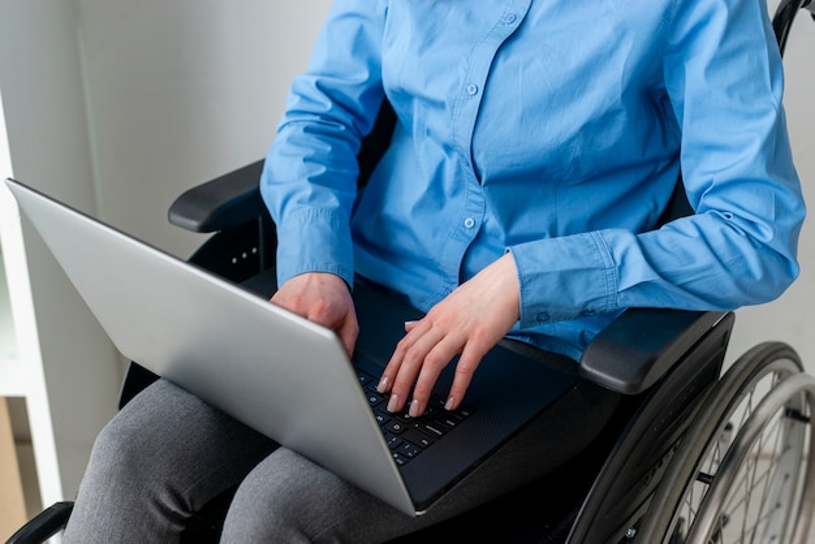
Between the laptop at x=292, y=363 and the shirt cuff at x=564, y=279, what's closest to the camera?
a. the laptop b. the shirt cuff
a
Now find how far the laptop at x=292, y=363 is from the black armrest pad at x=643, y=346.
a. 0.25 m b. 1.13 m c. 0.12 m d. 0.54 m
a
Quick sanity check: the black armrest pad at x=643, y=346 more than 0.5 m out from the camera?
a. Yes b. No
a
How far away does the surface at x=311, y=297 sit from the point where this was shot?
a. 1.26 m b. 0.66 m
a
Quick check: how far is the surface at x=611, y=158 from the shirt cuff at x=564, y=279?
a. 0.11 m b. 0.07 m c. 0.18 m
a
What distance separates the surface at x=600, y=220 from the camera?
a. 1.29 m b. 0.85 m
a
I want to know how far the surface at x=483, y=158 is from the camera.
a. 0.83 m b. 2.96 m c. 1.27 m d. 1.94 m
c
